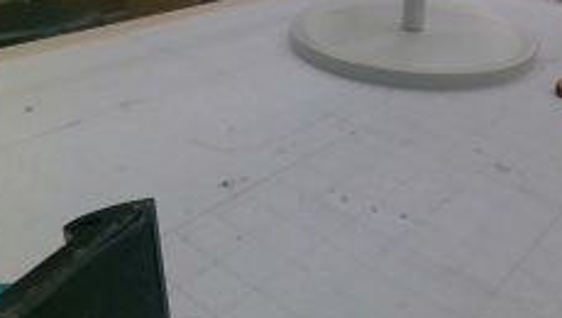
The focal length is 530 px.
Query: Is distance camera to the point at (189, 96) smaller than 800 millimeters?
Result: yes
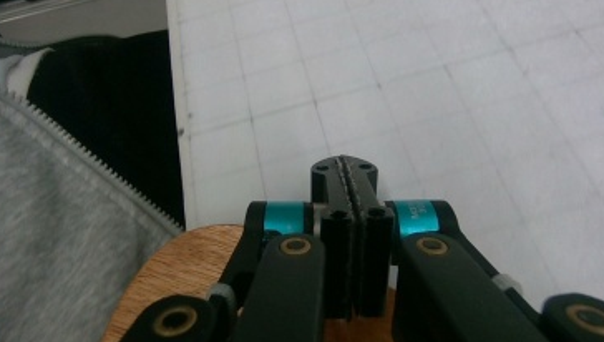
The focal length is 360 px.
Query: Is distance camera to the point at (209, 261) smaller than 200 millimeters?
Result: yes
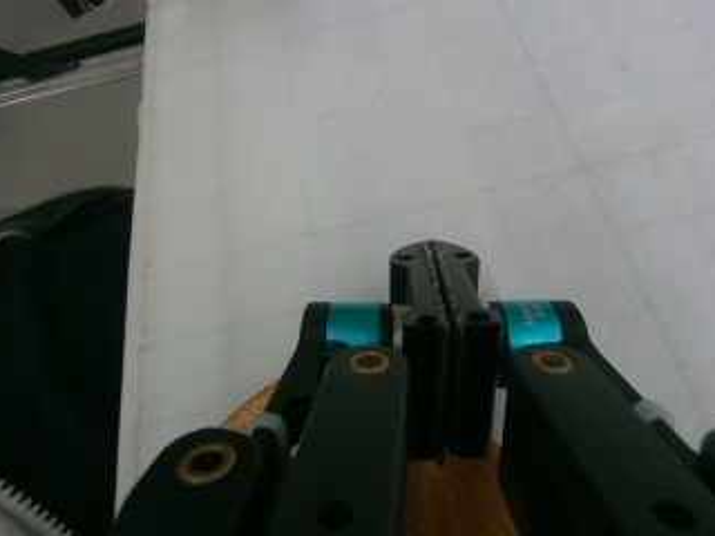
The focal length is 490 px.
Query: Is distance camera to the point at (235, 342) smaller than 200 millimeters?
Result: yes
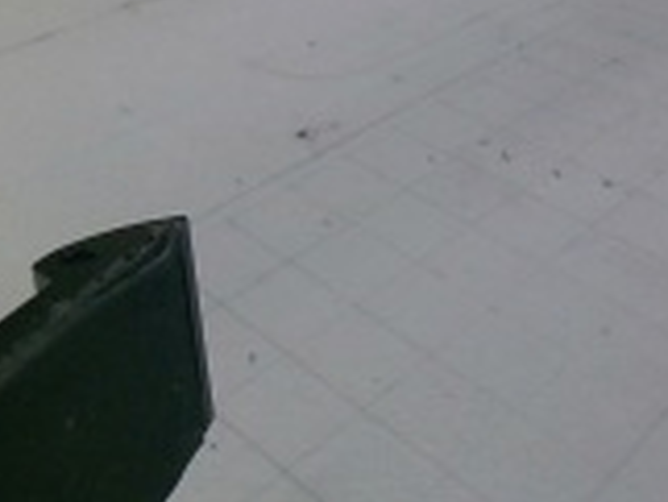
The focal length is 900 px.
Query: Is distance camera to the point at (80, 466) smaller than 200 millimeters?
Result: yes
